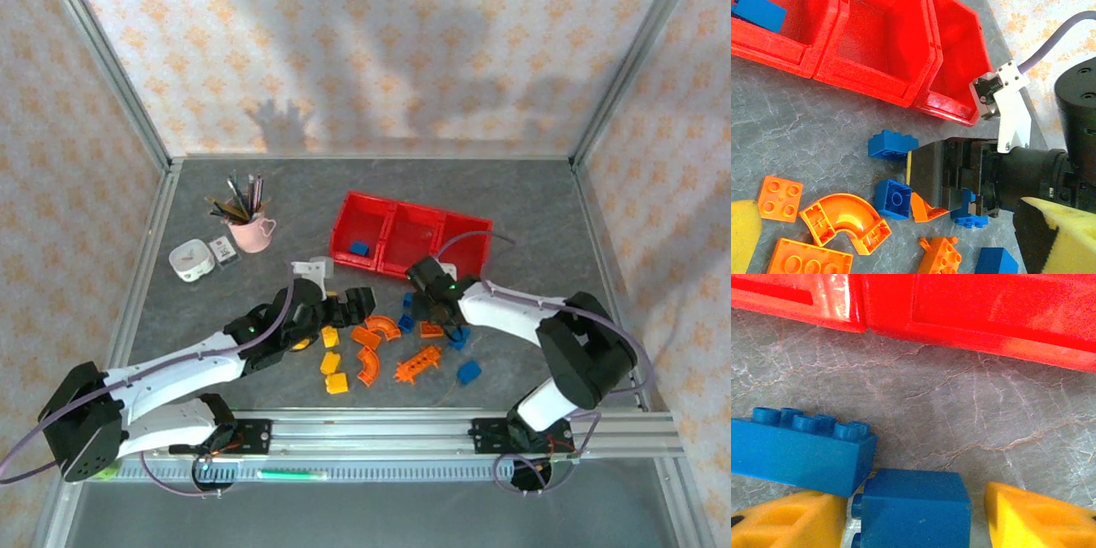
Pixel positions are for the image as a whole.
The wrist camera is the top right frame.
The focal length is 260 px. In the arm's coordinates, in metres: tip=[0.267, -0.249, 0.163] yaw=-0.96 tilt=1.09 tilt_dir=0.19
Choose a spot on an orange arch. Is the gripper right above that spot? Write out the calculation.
Orange arch: at (847, 221)
Spot straight below the gripper: (767, 234)
Gap right in the picture ≈ 0.063 m
Gap up in the picture ≈ 0.013 m
Picture right, in the arm's axes = (cos(yaw), sin(yaw)) = (cos(-0.96), sin(-0.96)) = (0.574, -0.819)
Picture up, in the arm's axes = (-sin(yaw), cos(yaw)) = (0.819, 0.574)
Move = gap right * picture right + gap up * picture up = 0.063 * (0.574, -0.819) + 0.013 * (0.819, 0.574) = (0.047, -0.044) m
Goal = tip + move = (0.267, -0.249) + (0.047, -0.044) = (0.314, -0.293) m
Distance to move = sqrt(0.047^2 + (-0.044)^2) = 0.064 m
Lined up (within 0.02 m)? 0.064 >= 0.02, so no
